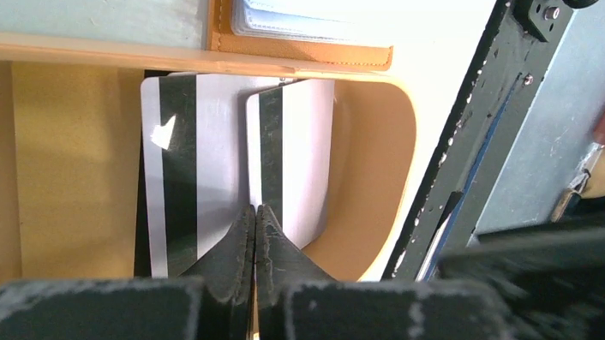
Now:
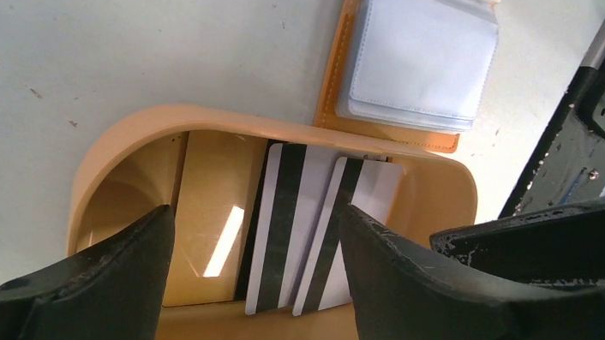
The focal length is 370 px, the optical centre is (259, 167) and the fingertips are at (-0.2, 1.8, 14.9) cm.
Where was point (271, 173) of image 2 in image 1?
[149, 119]
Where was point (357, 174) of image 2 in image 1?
[279, 107]
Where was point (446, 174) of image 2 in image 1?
[383, 96]
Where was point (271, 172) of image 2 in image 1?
[149, 118]
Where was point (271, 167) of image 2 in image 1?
[148, 111]
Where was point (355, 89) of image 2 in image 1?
out of view
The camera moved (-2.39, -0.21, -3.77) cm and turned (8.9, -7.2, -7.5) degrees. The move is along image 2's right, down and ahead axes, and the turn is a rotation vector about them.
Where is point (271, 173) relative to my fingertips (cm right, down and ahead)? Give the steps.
In image 1: (149, 119)
Lens distortion: small
Without the rotation = (149, 119) rotated by (-8.9, 7.2, 7.5) degrees = (202, 167)
Shift in x = 202 - 271 = -69 px
Pixels from centre = 202 - 259 = -57 px
Depth = (focal length * move right - pixels from centre * move ahead) / shift = (370 * (-2.39) - (-57) * (-3.77)) / (-69) = (-884.3 - 214.89) / (-69) = -1099.19 / (-69) = 15.9 cm
Right of the camera = (x - centre x) * depth / focal length = (271 - 259) * 15.9 / 370 = 0.5 cm
Down from the camera = (y - centre y) * depth / focal length = (173 - 167) * 15.9 / 370 = 0.3 cm
Offset = (right, down, depth) - fingertips = (0.5, 0.3, 15.9) - (-0.2, 1.8, 14.9) = (0.7, -1.5, 1.0) cm
Between the fingers? no
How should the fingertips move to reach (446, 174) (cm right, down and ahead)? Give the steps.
In image 1: (383, 96)
Lens distortion: small, but the point shifts too little to triangulate reliably
Estimated depth: about 19.2 cm
Right of the camera = (x - centre x) * depth / focal length = (446 - 259) * 19.2 / 370 = 9.7 cm
Down from the camera = (y - centre y) * depth / focal length = (174 - 167) * 19.2 / 370 = 0.4 cm
Offset = (right, down, depth) - fingertips = (9.7, 0.4, 19.2) - (-0.2, 1.8, 14.9) = (9.9, -1.4, 4.3) cm
Between the fingers? no
